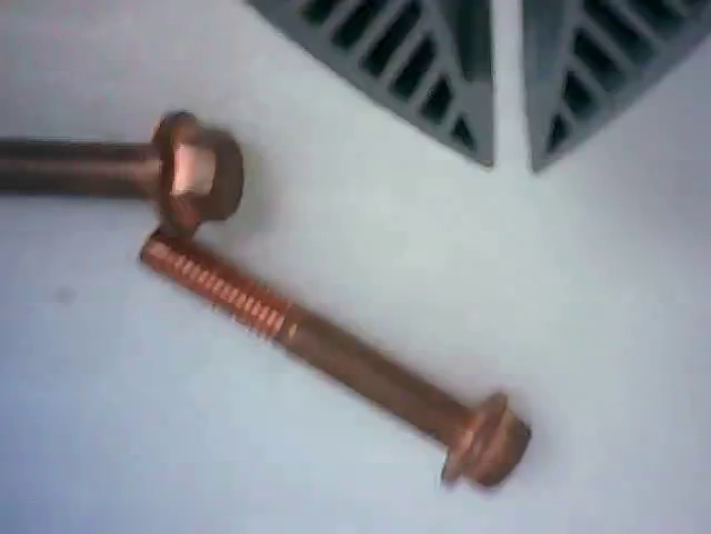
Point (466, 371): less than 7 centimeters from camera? No
